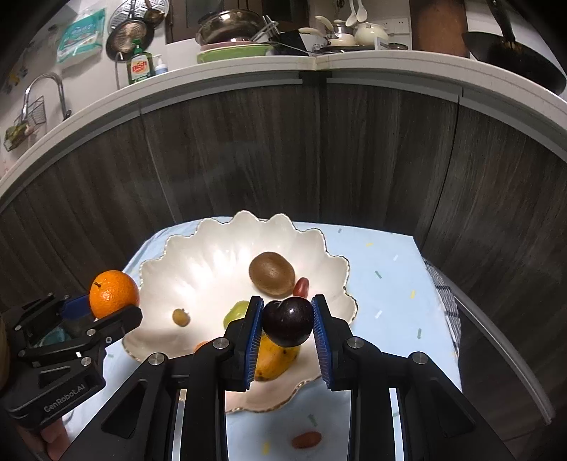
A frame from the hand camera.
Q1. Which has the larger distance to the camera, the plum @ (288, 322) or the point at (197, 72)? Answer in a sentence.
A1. Measured from the camera, the farther of the plum @ (288, 322) and the point at (197, 72) is the point at (197, 72).

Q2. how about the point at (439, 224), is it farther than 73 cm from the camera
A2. Nope

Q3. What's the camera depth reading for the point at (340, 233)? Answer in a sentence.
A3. The point at (340, 233) has a depth from the camera of 39.1 cm.

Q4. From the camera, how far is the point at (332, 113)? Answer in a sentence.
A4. The point at (332, 113) appears at a camera distance of 47.1 cm.

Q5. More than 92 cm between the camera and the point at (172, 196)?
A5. Nope

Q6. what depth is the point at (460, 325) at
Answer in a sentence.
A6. Looking through the camera, the point at (460, 325) is about 22.7 cm away.

